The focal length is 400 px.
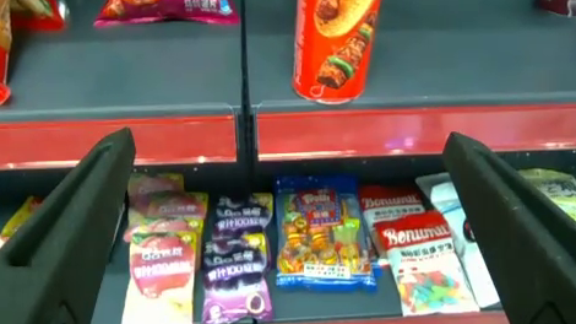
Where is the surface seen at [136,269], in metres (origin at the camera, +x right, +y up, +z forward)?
(-0.245, -0.175, 0.632)

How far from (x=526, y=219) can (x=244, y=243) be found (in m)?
0.63

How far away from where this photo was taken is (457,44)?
1.352 feet

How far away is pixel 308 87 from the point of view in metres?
0.34

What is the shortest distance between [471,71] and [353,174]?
1.499 ft

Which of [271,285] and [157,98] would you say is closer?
[157,98]

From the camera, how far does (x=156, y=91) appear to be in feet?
1.11

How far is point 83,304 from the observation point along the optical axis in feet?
0.28

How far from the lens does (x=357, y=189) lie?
80.8cm

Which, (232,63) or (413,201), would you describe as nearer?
(232,63)

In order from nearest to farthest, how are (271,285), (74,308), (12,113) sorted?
(74,308), (12,113), (271,285)

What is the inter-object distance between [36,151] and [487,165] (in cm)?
33.2

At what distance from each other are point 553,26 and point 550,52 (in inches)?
3.24

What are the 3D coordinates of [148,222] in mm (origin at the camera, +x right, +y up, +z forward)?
(-251, -111, 706)

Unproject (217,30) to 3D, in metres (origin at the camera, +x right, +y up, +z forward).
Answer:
(-0.079, 0.148, 0.444)

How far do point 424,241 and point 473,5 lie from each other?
0.37m

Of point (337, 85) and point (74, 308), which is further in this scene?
point (337, 85)

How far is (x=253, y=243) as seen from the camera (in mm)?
692

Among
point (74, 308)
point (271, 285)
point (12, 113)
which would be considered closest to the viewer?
point (74, 308)

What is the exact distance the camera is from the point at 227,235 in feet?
2.31

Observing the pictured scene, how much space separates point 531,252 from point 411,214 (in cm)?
67.0

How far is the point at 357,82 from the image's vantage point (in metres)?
0.34

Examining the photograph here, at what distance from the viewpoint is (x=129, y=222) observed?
71.7 centimetres
